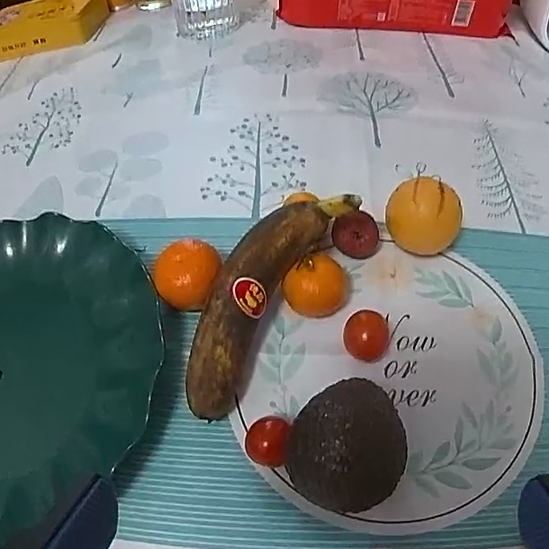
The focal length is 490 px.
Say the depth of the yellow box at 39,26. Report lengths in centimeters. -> 46.7 centimeters
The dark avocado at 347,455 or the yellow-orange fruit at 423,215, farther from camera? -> the yellow-orange fruit
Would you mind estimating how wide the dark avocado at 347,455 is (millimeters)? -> 61 millimeters
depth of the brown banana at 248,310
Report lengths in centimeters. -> 28.0 centimeters
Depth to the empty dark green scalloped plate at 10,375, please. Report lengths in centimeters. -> 28.2 centimeters
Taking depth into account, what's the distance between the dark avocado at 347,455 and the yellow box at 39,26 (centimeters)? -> 63.6 centimeters
